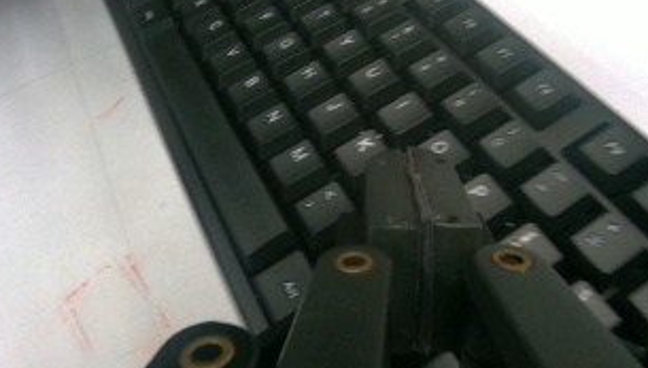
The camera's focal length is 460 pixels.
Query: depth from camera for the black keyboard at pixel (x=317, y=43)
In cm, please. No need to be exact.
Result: 17 centimetres.
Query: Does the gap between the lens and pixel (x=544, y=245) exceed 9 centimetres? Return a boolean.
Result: True
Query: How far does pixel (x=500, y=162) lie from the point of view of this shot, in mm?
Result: 131 millimetres.
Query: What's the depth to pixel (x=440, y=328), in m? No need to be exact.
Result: 0.08 metres.
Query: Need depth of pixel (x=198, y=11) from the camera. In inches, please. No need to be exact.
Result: 8 inches.
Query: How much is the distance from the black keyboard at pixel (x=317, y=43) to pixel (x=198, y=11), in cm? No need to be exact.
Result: 6 centimetres.
